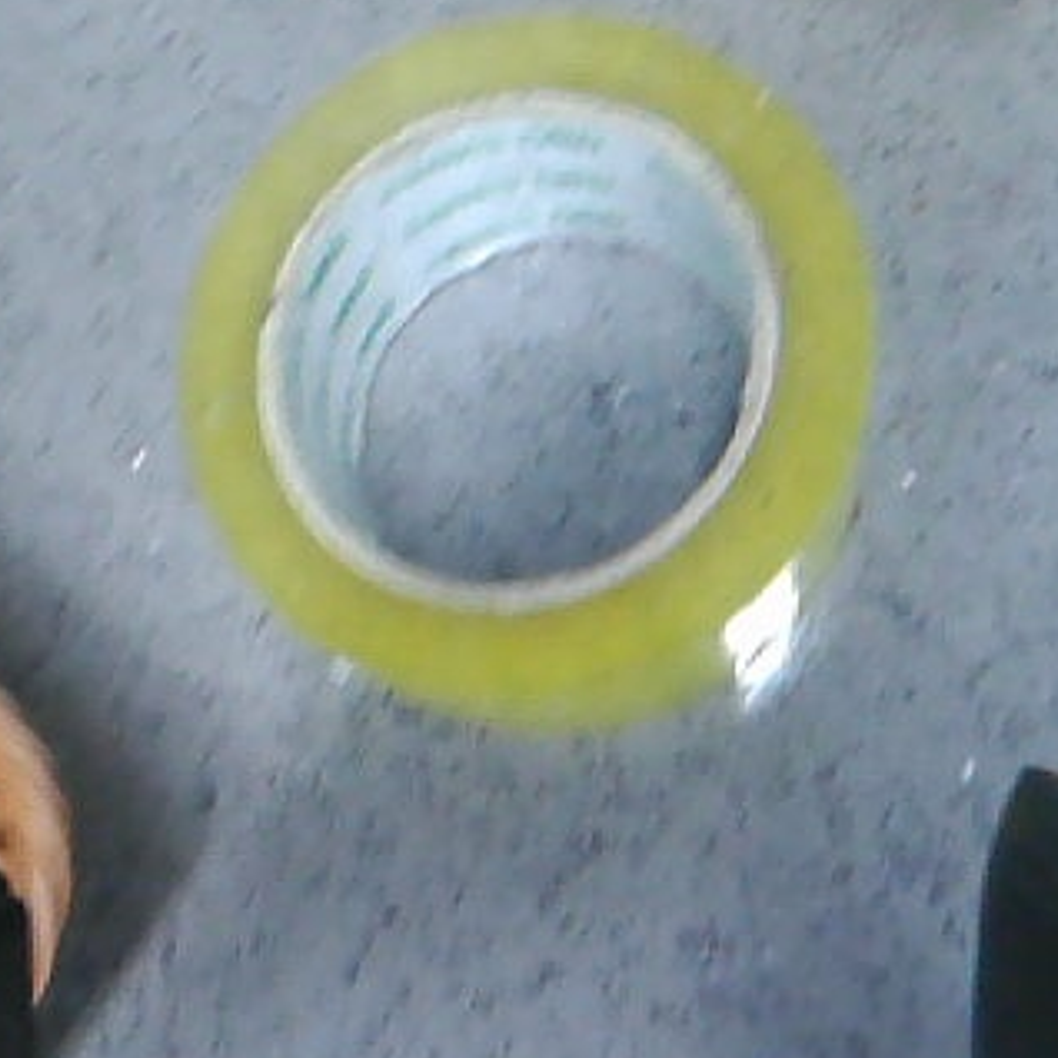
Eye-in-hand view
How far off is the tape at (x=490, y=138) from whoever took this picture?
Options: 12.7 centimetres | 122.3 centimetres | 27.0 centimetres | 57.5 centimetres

27.0 centimetres

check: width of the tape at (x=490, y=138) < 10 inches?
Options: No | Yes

Yes

